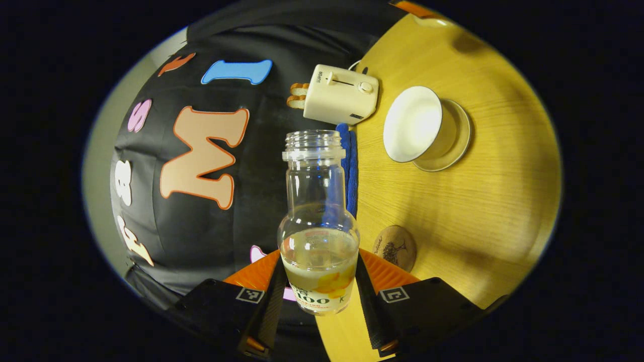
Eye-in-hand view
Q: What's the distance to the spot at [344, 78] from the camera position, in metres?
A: 0.26
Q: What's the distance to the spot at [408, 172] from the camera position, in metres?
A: 0.21
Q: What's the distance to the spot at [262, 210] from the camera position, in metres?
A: 0.47
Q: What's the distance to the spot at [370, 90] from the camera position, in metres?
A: 0.27
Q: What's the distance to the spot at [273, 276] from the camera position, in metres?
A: 0.09
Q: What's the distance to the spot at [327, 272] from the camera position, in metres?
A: 0.09
